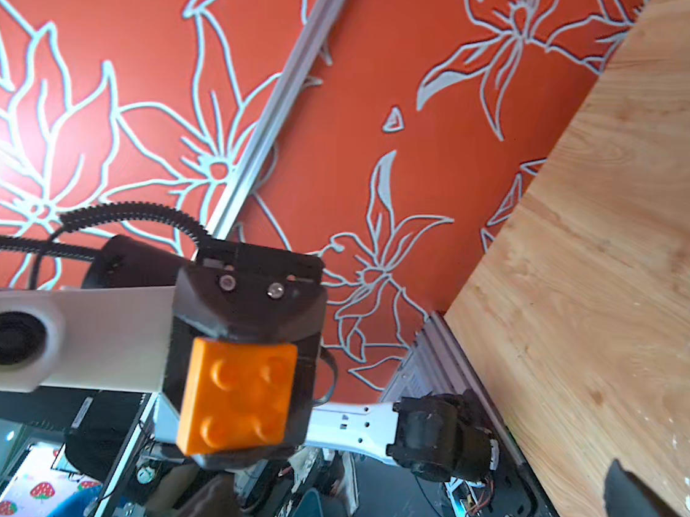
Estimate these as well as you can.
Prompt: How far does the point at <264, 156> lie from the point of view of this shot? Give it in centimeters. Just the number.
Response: 67.1

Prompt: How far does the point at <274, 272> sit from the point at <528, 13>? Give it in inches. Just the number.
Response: 26.4

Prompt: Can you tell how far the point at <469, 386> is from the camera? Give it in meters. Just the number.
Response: 0.631

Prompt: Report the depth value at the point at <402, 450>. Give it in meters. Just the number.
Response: 0.472

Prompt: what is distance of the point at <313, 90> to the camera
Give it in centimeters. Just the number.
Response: 65.8

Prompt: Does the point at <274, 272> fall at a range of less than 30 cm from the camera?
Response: Yes.

